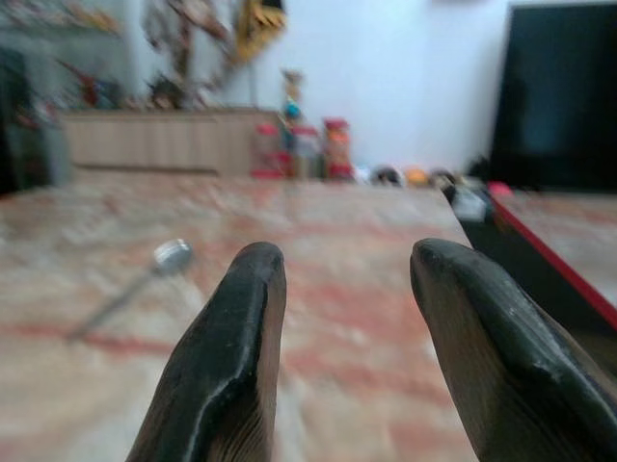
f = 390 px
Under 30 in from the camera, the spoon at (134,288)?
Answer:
yes
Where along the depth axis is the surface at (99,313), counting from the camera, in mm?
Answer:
approx. 354 mm
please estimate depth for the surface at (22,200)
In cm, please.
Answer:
approx. 83.5 cm
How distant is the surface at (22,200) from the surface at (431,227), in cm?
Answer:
approx. 84.5 cm
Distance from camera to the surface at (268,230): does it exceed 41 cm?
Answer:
yes
